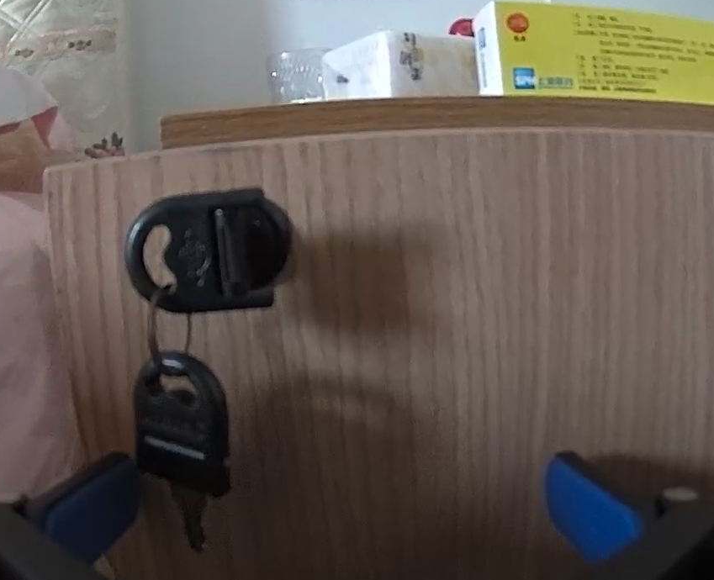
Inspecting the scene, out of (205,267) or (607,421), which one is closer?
(205,267)

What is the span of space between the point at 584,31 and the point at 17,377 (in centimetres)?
33.5

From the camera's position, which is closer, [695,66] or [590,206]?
[590,206]

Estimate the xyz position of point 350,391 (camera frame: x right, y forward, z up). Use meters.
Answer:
(-0.002, 0.146, -0.024)

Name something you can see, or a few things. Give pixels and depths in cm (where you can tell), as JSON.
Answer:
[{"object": "glass", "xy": [294, 76]}, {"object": "tissue pack", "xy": [405, 63], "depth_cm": 35.7}, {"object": "spare key", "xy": [179, 432], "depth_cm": 12.7}, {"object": "yellow box", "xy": [616, 47], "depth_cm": 29.4}]

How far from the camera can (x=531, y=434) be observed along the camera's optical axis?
0.489 feet

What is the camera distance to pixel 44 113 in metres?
0.432

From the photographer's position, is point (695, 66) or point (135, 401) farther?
point (695, 66)

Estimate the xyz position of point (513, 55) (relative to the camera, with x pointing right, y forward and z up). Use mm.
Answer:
(79, 292, 119)

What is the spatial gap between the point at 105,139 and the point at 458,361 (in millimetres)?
547

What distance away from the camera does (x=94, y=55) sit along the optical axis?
56.3cm

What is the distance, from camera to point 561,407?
148mm

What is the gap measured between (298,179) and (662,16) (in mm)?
271

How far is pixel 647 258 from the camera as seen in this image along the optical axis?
0.471 ft

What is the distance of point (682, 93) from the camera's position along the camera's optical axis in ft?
0.983

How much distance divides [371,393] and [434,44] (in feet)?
0.938

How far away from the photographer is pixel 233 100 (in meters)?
0.702

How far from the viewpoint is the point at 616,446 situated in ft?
0.494
